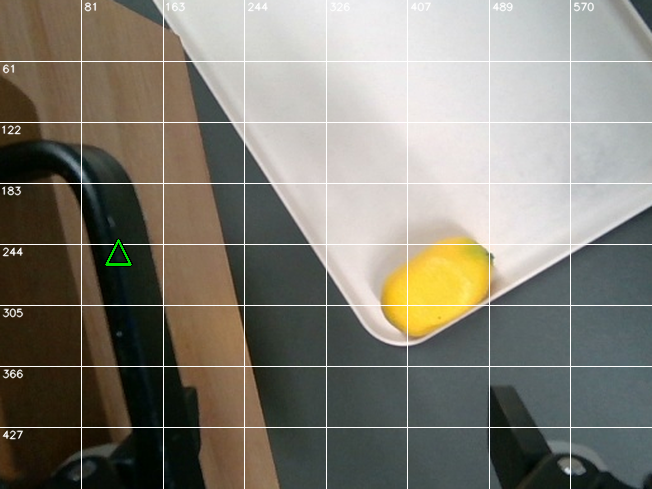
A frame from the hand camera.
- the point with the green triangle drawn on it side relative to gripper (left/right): left
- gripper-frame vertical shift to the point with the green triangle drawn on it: up 0.05 metres
